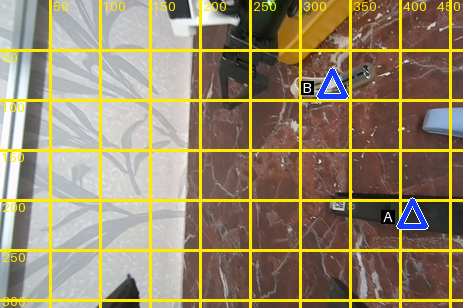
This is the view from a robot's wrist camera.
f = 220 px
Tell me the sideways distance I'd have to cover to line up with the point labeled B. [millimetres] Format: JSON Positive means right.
{"right_mm": 155}

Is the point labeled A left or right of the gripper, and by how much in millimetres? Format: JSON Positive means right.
{"right_mm": 184}

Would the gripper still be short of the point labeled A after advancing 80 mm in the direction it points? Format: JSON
{"estimate": true}

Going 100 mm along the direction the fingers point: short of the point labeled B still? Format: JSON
{"estimate": true}

